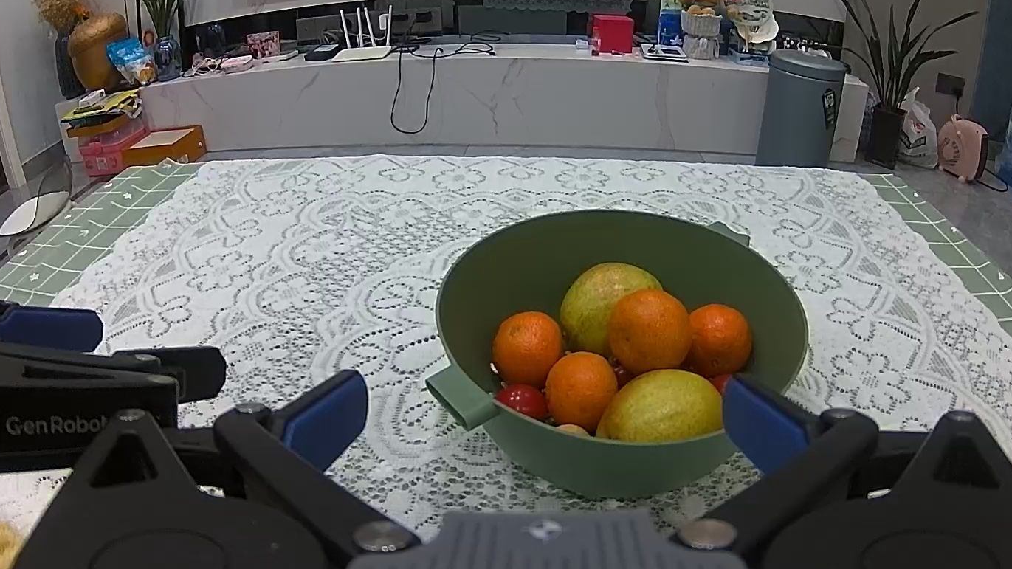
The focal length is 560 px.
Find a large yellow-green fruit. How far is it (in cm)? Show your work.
Pixel: (585, 309)
Endpoints: (568, 345), (633, 266)
Size in the image = sqrt((633 - 568)^2 + (345 - 266)^2) = 102 px
Physical size ≈ 6.4 cm
Depth = focal length * physical size / size in the image = 560 * 6.4 / 102 = 35.1 cm
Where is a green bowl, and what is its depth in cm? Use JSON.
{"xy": [520, 269], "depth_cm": 35.5}
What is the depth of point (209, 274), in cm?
44.6
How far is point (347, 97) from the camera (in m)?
1.796
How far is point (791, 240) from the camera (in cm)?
50.9
